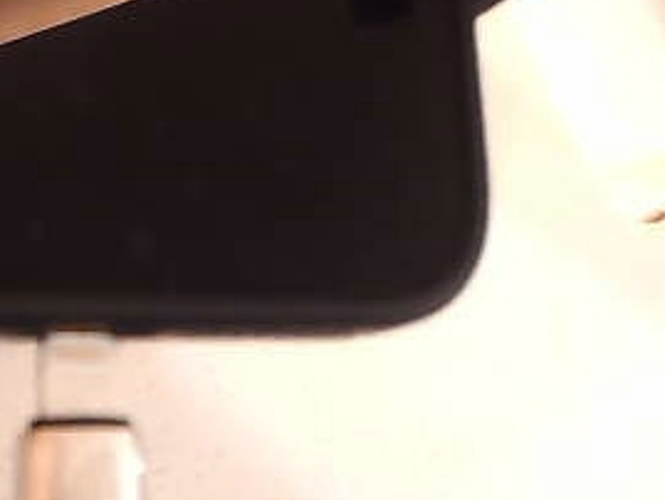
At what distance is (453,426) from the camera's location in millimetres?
344

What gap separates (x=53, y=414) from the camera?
0.725 feet

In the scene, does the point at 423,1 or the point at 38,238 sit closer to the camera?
the point at 38,238

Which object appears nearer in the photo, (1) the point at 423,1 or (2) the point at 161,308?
(2) the point at 161,308

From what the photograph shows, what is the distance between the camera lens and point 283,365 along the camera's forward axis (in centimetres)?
29.2

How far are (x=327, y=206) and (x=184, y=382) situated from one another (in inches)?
6.57

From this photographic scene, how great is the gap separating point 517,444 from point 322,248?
286 millimetres

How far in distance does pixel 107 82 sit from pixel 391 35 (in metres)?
0.030

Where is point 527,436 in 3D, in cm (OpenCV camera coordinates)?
(6.4, 6.2, 37.6)

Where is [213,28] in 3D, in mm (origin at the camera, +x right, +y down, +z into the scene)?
(-10, -19, 99)

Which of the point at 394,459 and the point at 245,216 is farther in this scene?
the point at 394,459

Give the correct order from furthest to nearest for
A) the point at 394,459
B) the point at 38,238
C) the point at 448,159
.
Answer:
the point at 394,459
the point at 448,159
the point at 38,238

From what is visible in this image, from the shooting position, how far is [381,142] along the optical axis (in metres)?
0.104

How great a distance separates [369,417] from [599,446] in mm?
132

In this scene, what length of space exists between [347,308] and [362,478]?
207 mm

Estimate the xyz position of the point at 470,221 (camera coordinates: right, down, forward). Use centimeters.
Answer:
(1.3, -0.3, 10.6)

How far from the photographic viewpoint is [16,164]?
0.085m

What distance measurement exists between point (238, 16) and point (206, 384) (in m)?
0.173

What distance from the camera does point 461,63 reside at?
0.111 m

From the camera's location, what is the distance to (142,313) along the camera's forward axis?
0.087 m

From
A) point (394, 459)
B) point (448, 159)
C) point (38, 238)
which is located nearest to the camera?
point (38, 238)

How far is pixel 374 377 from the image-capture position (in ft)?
1.057

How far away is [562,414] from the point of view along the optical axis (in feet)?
1.317
